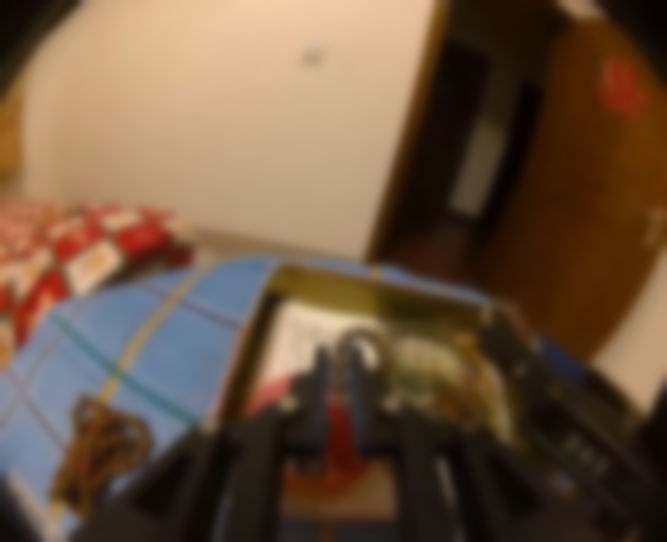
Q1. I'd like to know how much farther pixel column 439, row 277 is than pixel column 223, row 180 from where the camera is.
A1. roughly 508 mm

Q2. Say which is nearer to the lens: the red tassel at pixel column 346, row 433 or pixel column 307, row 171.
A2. the red tassel at pixel column 346, row 433

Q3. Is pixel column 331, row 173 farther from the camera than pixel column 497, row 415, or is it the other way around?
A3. pixel column 331, row 173

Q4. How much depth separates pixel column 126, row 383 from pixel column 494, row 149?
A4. roughly 1993 mm

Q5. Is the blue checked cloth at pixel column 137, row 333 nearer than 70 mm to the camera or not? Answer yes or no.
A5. no

